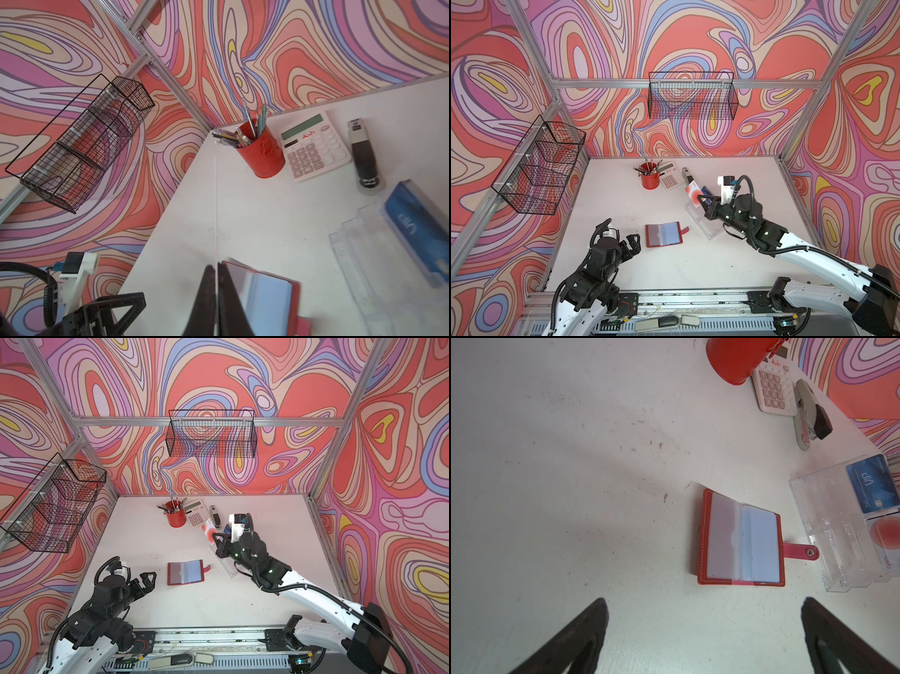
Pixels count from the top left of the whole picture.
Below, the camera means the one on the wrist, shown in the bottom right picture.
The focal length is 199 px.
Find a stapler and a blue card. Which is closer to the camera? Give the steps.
Stapler: pixel (811, 412), depth ≈ 41.5 cm
Blue card: pixel (873, 483), depth ≈ 34.9 cm
Comparison: 34.9 < 41.5
Closer to the camera: blue card
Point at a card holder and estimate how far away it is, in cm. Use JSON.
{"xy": [742, 542], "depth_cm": 26.8}
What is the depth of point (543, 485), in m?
0.178
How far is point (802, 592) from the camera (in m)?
0.324
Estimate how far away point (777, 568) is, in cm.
29.4
